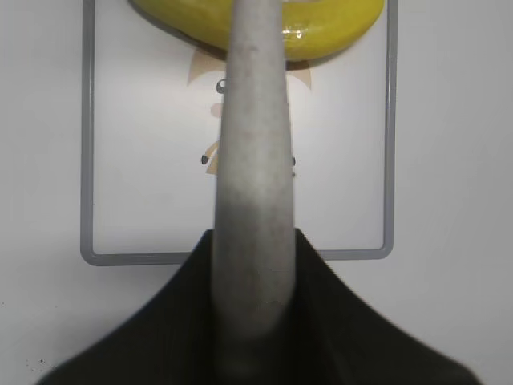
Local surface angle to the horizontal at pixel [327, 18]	7°
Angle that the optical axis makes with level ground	82°
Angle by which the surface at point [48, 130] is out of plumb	90°
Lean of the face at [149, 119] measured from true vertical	89°
